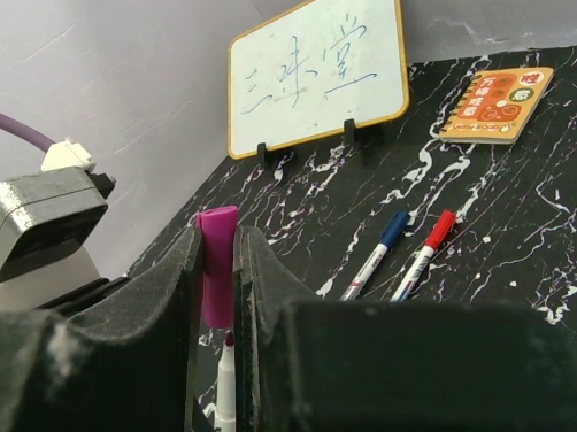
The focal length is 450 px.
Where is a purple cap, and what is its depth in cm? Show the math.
Position in the image: (217, 223)
Opposite edges: (217, 209), (217, 328)
Apparent size = 328 − 209 = 119 px
True size ≈ 4.1 cm
Depth = focal length × true size ÷ apparent size = 450 × 4.1 ÷ 119 = 15.5 cm
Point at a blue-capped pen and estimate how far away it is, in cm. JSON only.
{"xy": [394, 229], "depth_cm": 42.9}
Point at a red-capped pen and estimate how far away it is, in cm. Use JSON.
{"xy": [445, 223], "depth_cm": 39.6}
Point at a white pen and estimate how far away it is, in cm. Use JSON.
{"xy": [225, 415], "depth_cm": 16.3}
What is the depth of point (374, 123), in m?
0.550
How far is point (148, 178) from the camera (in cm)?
77.0
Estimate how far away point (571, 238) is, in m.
0.330
